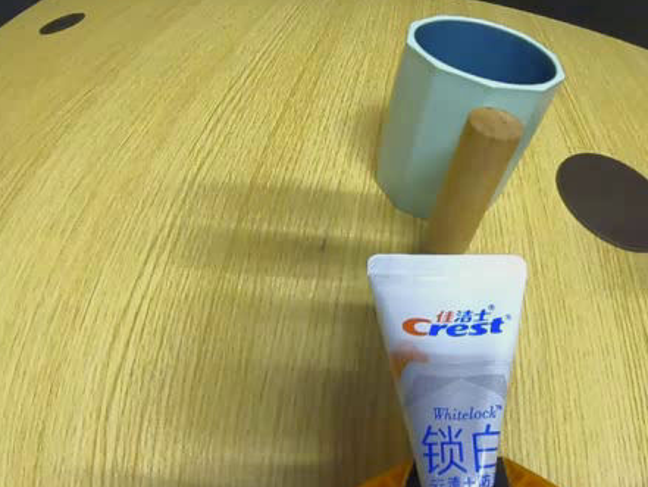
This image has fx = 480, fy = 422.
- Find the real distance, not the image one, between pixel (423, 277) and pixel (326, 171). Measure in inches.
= 7.0
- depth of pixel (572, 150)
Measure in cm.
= 31.0
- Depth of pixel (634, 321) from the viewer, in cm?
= 21.7
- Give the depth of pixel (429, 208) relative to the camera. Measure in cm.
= 25.5
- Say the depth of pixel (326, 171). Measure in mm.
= 288
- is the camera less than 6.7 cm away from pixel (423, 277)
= no
